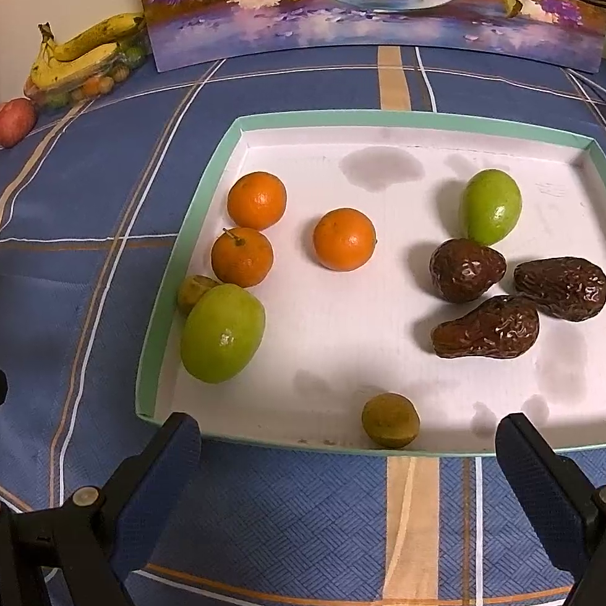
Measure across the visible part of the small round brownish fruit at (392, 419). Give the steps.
Actual span: about 2.5 cm
Edge pixels: (366, 433), (415, 408)
Apparent span = sqrt((415 - 366)^2 + (433 - 408)^2) = 55 px
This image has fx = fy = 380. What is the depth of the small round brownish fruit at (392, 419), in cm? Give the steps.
Depth = focal length * actual span / apparent span = 380 * 2.5 / 55 = 17.3 cm
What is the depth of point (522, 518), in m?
0.151
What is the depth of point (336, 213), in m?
0.203
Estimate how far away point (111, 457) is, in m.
0.174
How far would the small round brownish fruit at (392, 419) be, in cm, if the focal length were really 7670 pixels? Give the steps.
Depth = focal length * actual span / apparent span = 7670 * 2.5 / 55 = 348.6 cm
